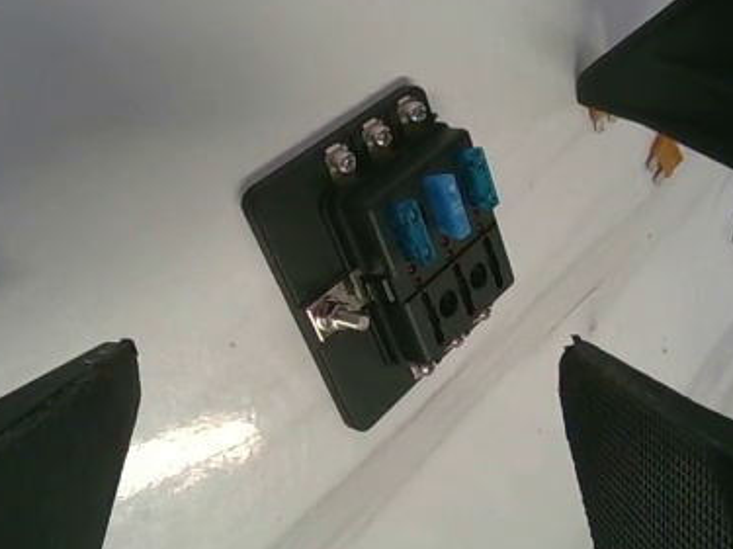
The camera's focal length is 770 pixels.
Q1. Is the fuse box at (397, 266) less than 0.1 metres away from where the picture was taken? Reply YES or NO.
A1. NO

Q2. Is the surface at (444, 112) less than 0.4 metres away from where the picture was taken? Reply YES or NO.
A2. YES

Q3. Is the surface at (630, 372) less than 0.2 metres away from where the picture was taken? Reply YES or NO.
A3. YES

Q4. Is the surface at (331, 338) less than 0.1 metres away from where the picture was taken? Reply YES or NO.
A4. NO

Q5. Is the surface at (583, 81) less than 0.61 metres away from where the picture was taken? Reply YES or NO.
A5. YES

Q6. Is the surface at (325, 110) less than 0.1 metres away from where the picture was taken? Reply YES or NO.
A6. NO

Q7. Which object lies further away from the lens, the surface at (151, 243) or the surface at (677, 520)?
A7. surface at (151, 243)

